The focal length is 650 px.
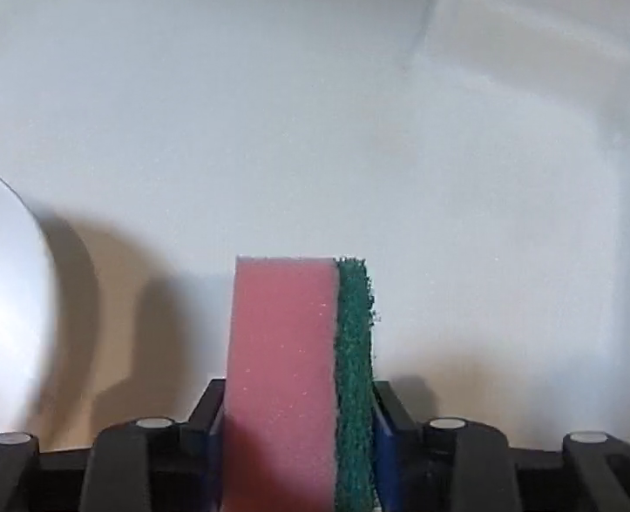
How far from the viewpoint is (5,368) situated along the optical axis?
0.252m

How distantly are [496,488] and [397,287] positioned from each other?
0.222 meters

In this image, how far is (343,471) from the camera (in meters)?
0.115

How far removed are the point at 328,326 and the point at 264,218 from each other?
0.619 feet

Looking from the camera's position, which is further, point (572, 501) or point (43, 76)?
point (43, 76)

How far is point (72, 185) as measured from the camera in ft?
1.025

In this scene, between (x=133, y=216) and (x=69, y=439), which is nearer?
(x=69, y=439)

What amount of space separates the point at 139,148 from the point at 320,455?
24.8cm

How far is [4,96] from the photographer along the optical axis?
1.109 ft

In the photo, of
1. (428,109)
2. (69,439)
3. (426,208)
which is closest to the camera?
(69,439)

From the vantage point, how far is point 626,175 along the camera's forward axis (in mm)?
346

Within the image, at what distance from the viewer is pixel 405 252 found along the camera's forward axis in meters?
0.308

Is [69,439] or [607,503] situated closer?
[607,503]

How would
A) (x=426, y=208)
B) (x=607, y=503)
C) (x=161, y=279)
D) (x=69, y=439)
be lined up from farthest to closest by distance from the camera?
(x=426, y=208) → (x=161, y=279) → (x=69, y=439) → (x=607, y=503)

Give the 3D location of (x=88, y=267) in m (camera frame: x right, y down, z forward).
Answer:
(-0.105, 0.006, 0.291)

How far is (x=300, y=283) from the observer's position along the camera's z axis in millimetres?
132

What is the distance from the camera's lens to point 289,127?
13.46 inches

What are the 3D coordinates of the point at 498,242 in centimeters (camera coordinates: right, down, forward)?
(9.1, -0.7, 31.6)

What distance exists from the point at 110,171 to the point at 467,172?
18.5cm

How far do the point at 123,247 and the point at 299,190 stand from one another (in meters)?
0.090

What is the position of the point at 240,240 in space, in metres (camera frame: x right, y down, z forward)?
(-0.035, -0.007, 0.304)

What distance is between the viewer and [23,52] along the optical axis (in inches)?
14.06

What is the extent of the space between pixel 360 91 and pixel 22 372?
0.232 meters
